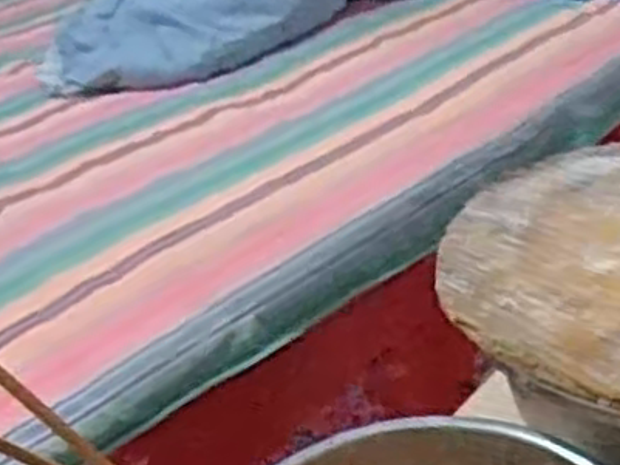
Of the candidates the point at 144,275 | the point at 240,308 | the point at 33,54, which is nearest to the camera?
the point at 240,308

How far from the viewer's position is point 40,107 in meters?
1.587

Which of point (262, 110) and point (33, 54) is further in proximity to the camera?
point (33, 54)

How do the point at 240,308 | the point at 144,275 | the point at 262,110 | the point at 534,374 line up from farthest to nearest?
the point at 262,110, the point at 144,275, the point at 240,308, the point at 534,374

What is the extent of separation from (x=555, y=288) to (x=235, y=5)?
1.143 meters

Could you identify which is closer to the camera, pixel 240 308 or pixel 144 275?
pixel 240 308

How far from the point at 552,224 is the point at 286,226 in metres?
0.526

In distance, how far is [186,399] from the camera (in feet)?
3.216

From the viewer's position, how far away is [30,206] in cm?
122.9

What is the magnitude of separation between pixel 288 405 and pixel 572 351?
1.817ft

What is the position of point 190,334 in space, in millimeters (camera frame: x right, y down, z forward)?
(-110, 95, 980)

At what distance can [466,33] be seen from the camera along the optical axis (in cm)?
165.5

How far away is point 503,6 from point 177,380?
1057 mm

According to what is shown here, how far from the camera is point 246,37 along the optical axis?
1.661 metres

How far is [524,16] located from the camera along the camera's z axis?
1.695 metres

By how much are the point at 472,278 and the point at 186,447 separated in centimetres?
45.1

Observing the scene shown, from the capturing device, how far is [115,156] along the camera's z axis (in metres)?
1.361

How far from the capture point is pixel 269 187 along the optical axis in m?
1.239

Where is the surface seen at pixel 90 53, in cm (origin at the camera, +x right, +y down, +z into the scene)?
(-35.1, -29.0, 168.9)

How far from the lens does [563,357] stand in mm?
564

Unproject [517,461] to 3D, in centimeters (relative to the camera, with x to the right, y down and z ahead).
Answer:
(12.3, 13.5, 60.6)

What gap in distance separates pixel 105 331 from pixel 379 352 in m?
0.299

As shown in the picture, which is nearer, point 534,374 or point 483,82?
point 534,374
